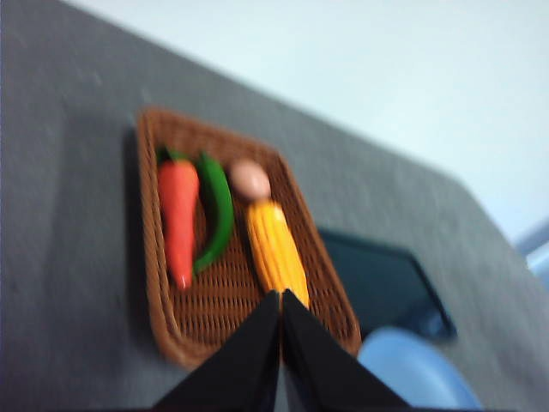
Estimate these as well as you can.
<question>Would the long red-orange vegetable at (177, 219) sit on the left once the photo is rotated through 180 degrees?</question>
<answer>no</answer>
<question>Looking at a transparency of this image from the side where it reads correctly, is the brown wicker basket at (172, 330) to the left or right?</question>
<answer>left</answer>
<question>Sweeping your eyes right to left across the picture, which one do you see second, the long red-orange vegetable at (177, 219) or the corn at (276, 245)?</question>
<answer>the long red-orange vegetable</answer>
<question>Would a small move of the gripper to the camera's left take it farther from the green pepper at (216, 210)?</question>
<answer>no</answer>
